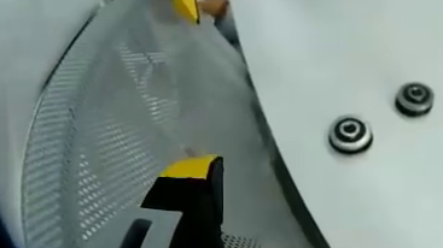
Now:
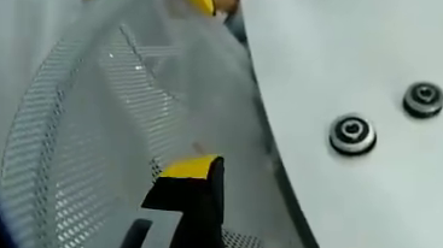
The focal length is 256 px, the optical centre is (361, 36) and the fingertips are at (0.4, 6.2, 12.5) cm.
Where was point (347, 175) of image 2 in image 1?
[346, 173]
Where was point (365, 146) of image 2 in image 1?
[363, 144]
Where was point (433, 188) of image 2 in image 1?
[429, 183]
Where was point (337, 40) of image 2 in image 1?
[329, 43]
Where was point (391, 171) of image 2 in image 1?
[387, 170]
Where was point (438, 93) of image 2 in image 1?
[428, 92]
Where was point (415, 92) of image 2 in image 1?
[407, 92]
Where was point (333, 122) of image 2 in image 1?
[332, 123]
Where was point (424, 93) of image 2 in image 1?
[415, 93]
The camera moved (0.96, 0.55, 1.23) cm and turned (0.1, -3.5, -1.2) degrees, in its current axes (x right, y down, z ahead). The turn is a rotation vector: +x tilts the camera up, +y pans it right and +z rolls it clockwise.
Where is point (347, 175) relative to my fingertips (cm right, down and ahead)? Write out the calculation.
Match in image 1: (346, 173)
Lens distortion: significant, but it mostly cancels in the depth
Corrected for the turn = (346, 173) rotated by (-0.1, 3.5, 1.2) degrees = (359, 173)
Disparity in x = 359 - 347 = 12 px
Pixels from centre = 359 - 361 = -2 px
Depth = (focal length * move right - pixels from centre * move ahead) / disparity = (256 * 0.96 - (-2) * 1.23) / 12 = (245.76 - (-2.46)) / 12 = 248.22 / 12 = 20.7 cm
Right of the camera ~ -1.3 cm
Down from the camera ~ 12.6 cm
From the fingertips = (right, down, depth) - fingertips = (-1.3, 12.6, 20.7) - (0.4, 6.2, 12.5) = (-1.7, 6.4, 8.2) cm
Between the fingers? no
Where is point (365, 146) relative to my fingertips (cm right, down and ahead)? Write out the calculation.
Match in image 1: (363, 144)
Lens distortion: small
Corrected for the turn = (363, 144) rotated by (-0.1, 3.5, 1.2) degrees = (376, 145)
Disparity in x = 376 - 365 = 11 px
Pixels from centre = 376 - 361 = 15 px
Depth = (focal length * move right - pixels from centre * move ahead) / disparity = (256 * 0.96 - 15 * 1.23) / 11 = (245.76 - 18.45) / 11 = 227.31 / 11 = 20.7 cm
Right of the camera ~ 0.4 cm
Down from the camera ~ 9.5 cm
From the fingertips = (right, down, depth) - fingertips = (0.4, 9.5, 20.7) - (0.4, 6.2, 12.5) = (0.0, 3.3, 8.2) cm
Between the fingers? no
